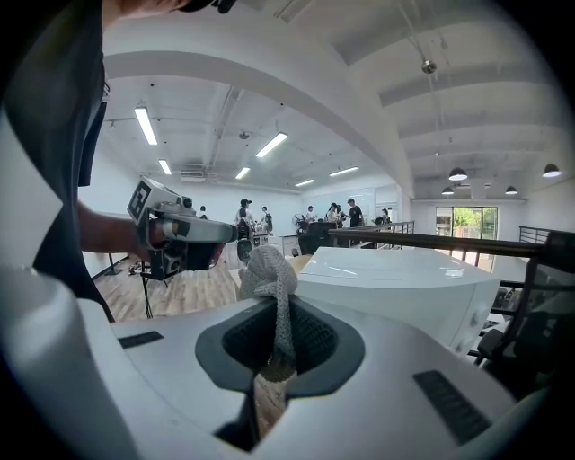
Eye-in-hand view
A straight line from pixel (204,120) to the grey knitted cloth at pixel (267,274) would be 3.78 metres long.
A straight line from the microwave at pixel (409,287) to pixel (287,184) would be 6.51 metres long.
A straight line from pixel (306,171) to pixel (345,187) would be 1.98 metres long.
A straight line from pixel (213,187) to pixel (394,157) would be 6.24 metres long.
